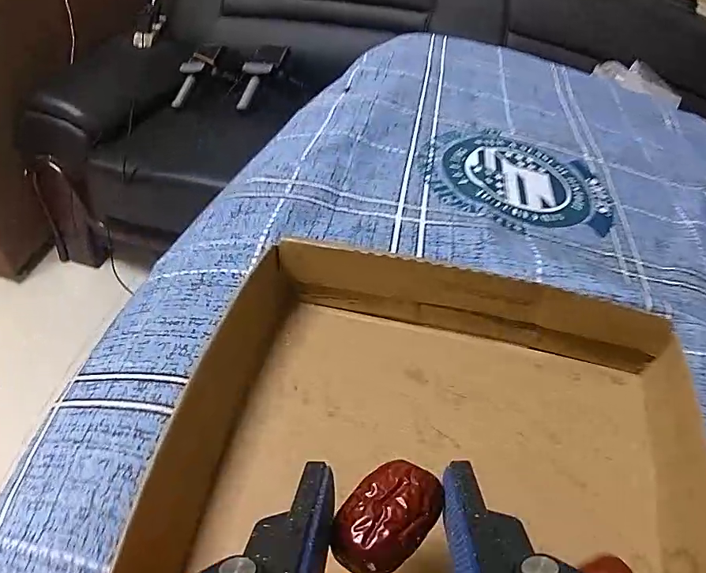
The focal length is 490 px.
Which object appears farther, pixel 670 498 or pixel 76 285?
pixel 76 285

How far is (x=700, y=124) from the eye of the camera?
0.517 m

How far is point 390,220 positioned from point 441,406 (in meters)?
0.130

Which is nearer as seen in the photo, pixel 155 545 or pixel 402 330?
pixel 155 545

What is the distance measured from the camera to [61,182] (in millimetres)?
1113

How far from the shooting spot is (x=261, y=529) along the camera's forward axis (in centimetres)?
8.9

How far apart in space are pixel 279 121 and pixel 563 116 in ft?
2.552

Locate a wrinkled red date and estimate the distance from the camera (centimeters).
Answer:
[386, 519], 10.0 centimeters

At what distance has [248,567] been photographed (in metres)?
0.073

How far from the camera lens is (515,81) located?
19.32 inches

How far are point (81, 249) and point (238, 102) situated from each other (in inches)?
24.31

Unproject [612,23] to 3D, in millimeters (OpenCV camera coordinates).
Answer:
(638, -703, 986)

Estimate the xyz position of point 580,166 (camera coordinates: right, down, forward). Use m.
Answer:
(0.191, -0.108, 0.374)

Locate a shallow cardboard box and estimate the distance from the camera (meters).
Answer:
(470,280), 0.215 meters

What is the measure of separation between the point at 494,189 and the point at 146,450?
0.904ft

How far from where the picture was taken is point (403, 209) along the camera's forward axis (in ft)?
0.992

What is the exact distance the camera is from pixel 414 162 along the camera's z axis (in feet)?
1.130

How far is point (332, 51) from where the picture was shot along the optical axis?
3.941 ft

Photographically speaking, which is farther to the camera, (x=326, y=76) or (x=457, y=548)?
(x=326, y=76)
